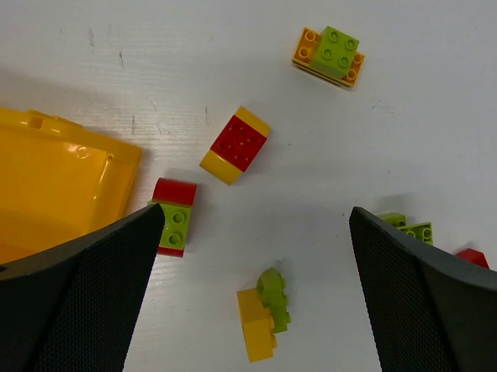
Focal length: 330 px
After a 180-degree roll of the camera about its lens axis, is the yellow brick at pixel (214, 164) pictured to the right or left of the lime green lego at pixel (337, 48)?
right

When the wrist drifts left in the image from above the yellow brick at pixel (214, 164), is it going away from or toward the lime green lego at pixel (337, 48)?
away from

